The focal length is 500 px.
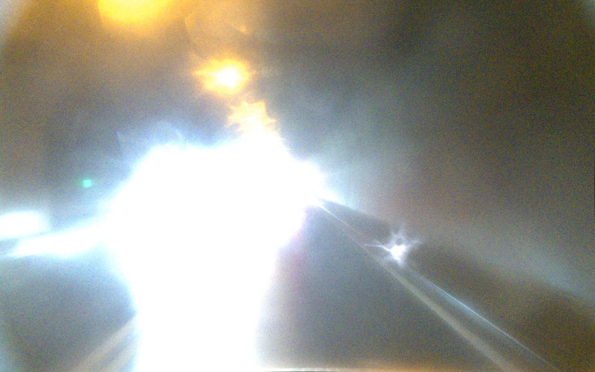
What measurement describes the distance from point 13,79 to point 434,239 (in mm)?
10624

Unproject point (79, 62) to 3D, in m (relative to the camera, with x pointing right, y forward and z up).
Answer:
(-6.37, 14.33, 3.29)

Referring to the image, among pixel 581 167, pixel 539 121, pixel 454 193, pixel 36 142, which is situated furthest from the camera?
pixel 36 142

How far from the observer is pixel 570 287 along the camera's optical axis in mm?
6216

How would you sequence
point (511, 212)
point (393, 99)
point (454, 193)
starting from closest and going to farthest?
point (511, 212)
point (454, 193)
point (393, 99)

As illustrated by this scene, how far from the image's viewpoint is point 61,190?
48.9 feet

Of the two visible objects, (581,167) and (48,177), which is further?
(48,177)

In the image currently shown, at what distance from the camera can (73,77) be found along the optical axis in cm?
1467

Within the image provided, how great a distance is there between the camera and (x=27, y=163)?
1307 cm

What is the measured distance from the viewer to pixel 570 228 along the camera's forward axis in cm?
652

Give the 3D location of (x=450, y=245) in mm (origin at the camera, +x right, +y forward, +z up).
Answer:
(3074, 10410, -1237)

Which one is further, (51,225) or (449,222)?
(51,225)

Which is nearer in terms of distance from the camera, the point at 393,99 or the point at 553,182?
the point at 553,182

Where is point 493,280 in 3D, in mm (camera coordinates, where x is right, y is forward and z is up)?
(2831, 7412, -1380)

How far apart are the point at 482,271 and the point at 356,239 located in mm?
6043

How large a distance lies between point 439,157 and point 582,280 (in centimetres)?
649

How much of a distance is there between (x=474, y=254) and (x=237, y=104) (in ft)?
53.4

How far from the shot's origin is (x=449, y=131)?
11.3m

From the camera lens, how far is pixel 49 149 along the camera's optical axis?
564 inches

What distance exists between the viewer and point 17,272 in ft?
30.4

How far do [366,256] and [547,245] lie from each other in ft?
14.3

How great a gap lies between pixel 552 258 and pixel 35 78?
41.4ft

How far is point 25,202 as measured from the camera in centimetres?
1257
